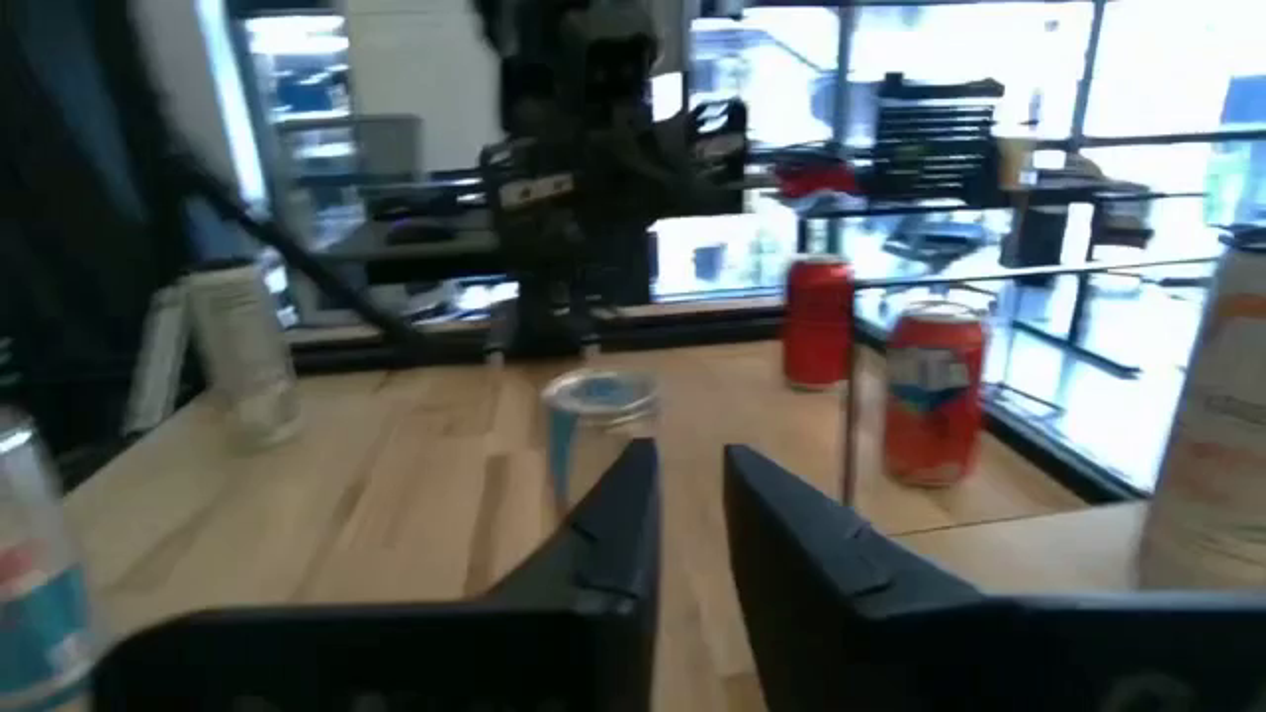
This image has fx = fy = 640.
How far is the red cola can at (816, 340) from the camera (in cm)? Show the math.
Physical span ≈ 12.6 cm
Edge pixels: (816, 256), (816, 388)
Span in pixels = 388 - 256 = 132 px
Depth = focal length × physical span / span in pixels = 640 × 12.6 / 132 = 61.1 cm
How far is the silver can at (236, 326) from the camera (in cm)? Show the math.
Physical span ≈ 15.4 cm
Edge pixels: (217, 261), (272, 443)
Span in pixels = √((272 - 217)² + (443 - 261)²) = 190 px
Depth = focal length × physical span / span in pixels = 640 × 15.4 / 190 = 51.9 cm
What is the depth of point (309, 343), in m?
0.758
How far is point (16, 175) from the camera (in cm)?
58.8
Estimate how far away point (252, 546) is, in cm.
41.5
